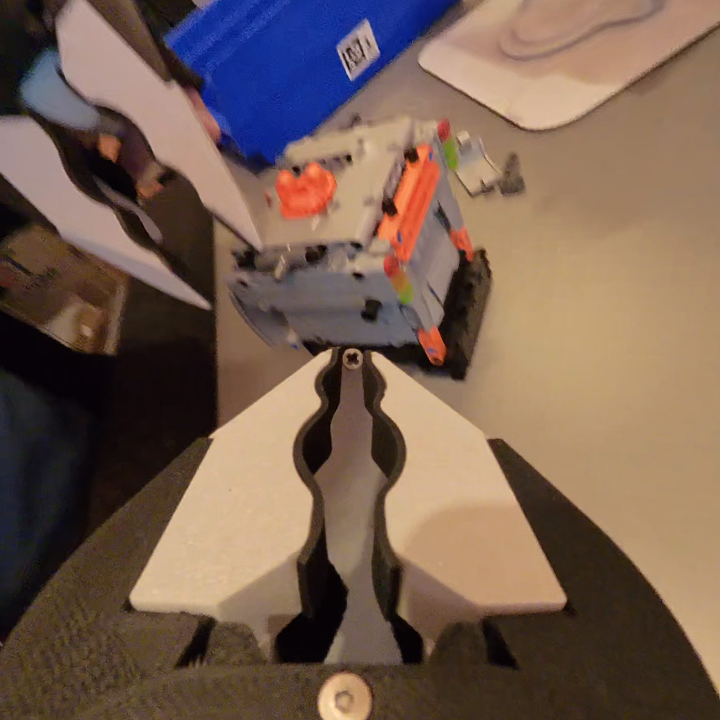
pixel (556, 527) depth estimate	0.07 m
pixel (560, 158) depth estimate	0.30 m
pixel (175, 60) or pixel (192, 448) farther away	pixel (175, 60)
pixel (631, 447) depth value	0.19 m
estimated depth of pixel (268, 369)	0.32 m
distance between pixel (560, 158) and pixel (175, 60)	0.23 m
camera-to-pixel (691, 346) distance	0.20 m
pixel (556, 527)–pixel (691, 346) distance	0.17 m
